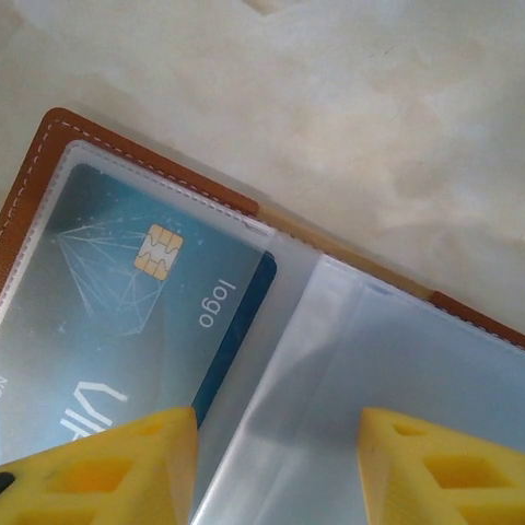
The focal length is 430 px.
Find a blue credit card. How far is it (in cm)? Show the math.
Pixel: (130, 311)
Edge pixels: (2, 317), (206, 413)
Size in pixels = sqrt((206 - 2)^2 + (413 - 317)^2) = 225 px
Actual size: about 5.6 cm
Depth = focal length * actual size / size in pixels = 430 * 5.6 / 225 = 10.7 cm
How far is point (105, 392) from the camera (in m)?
0.101
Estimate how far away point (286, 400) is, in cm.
9.7
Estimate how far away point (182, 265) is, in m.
0.099
